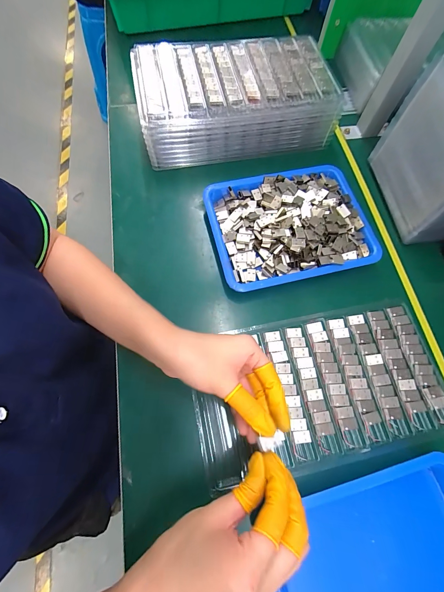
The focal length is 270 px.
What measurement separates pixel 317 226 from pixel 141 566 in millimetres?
380

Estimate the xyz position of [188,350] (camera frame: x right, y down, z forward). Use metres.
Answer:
(-0.028, 0.047, 0.232)

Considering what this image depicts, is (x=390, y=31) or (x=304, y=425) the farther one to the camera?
(x=390, y=31)

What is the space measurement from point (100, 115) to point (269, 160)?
1.687 meters

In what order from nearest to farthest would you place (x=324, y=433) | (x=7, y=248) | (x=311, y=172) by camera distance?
1. (x=7, y=248)
2. (x=324, y=433)
3. (x=311, y=172)

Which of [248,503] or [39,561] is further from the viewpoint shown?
[39,561]

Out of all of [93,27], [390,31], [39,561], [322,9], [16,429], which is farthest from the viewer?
[93,27]

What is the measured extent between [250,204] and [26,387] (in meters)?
0.335

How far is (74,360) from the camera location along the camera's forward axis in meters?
0.263

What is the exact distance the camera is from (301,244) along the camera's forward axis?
35.1cm

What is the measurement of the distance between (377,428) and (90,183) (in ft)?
6.843

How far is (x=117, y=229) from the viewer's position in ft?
1.289

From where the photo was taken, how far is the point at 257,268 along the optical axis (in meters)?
0.370

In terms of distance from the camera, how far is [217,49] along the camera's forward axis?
16.87 inches

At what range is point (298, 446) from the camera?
0.294 meters

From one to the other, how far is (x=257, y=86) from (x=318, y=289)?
0.308 meters

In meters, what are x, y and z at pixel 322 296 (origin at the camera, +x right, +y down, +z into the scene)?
(0.136, 0.000, 0.365)

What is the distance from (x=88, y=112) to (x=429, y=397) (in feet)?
7.176

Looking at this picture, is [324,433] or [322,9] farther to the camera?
[322,9]

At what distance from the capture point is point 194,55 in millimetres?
419

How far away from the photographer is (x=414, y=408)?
1.025 feet

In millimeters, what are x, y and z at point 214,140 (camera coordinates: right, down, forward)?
(-12, -236, 412)

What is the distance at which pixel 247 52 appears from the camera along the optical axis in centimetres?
42.1
